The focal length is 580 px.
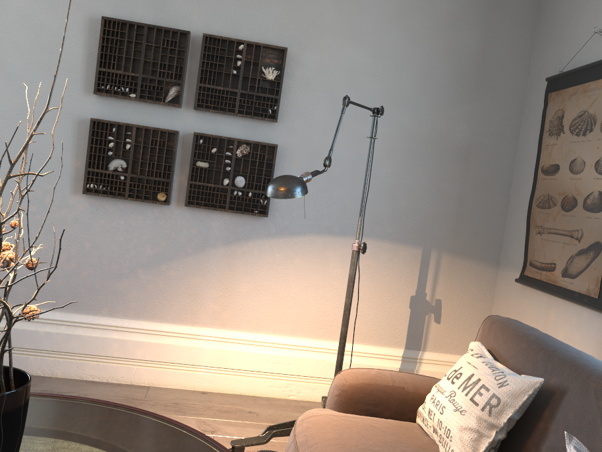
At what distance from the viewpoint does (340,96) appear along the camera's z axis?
336cm

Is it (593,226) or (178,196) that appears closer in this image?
(593,226)

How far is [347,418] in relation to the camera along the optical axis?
2085 mm

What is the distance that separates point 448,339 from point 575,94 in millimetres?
1567

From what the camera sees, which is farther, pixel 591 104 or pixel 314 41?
pixel 314 41

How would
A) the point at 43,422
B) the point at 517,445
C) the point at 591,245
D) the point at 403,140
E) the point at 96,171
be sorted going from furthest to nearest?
the point at 403,140, the point at 96,171, the point at 591,245, the point at 517,445, the point at 43,422

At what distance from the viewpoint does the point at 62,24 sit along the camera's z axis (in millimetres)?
3162

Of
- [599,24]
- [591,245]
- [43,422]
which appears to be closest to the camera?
[43,422]

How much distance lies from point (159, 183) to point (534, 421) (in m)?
2.27

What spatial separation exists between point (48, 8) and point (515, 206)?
284 cm

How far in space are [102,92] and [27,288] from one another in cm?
116

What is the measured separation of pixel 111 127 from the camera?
321cm

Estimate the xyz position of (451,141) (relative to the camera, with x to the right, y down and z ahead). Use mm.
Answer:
(896, -501, 3451)

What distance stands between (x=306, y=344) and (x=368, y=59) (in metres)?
1.69

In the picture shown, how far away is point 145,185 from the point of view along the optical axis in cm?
322

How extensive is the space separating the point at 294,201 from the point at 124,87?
113cm

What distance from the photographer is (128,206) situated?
3274 mm

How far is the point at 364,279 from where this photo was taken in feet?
11.3

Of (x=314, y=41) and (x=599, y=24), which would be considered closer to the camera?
(x=599, y=24)

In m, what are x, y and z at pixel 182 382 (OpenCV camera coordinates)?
(-0.67, 0.89, 3.34)

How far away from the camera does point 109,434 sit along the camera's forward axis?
1.60 m

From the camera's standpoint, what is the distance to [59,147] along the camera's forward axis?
3.21m

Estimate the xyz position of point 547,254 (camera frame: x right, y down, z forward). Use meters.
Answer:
(1.26, 0.14, 2.97)
